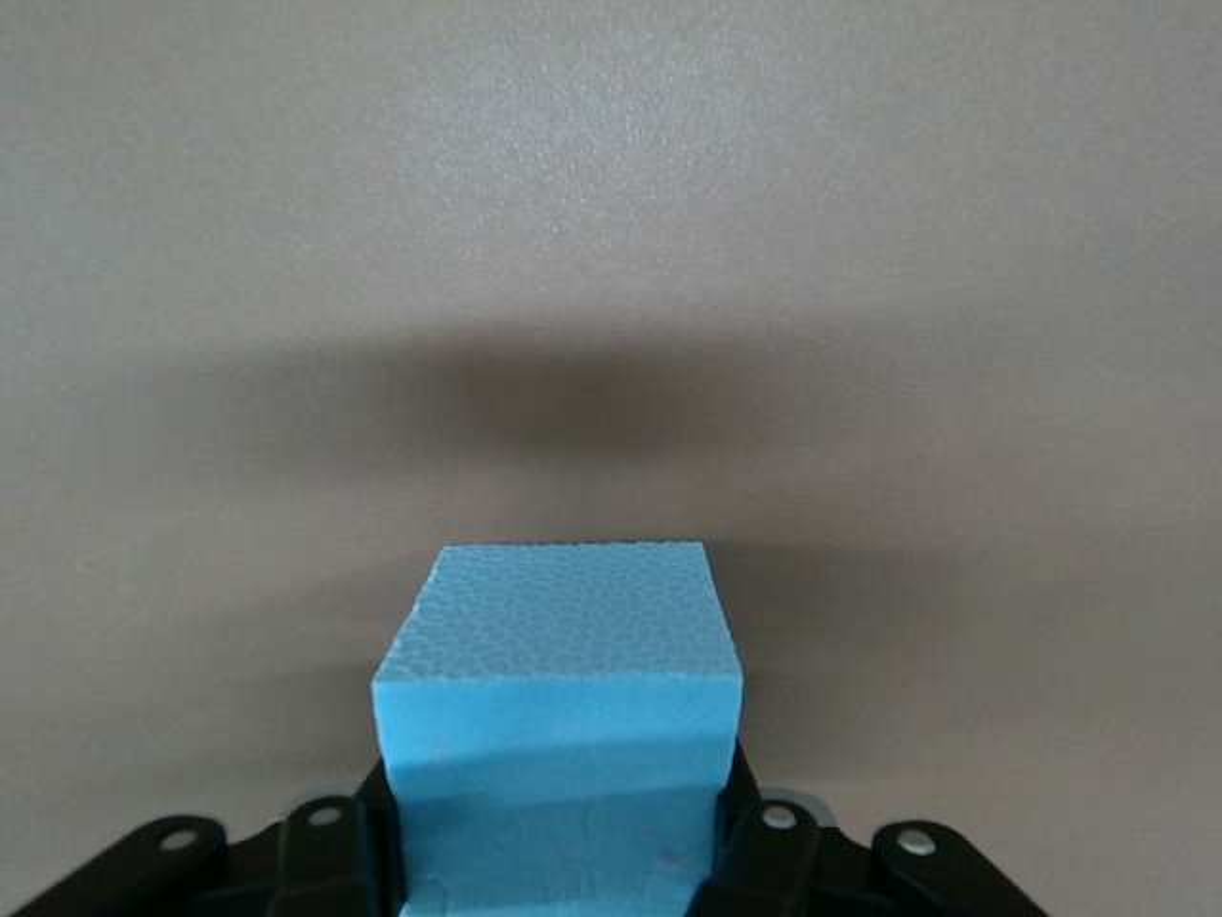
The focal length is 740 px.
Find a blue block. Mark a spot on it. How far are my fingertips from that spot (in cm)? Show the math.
Where the fingertips would meet: at (570, 746), depth ≈ 16.4 cm
Blue block: at (558, 682), depth ≈ 11.6 cm
Ahead = object depth - fingertip depth = 11.6 - 16.4 = -4.8 cm
Right of the fingertips ≈ 0.1 cm
Down from the fingertips ≈ -2.8 cm
Total distance = √(ahead² + right² + down²) = √((-4.8)² + 0.1² + (-2.8)²) = 5.6 cm
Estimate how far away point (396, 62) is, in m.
0.14
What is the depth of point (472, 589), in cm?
14.3
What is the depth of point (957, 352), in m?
0.16
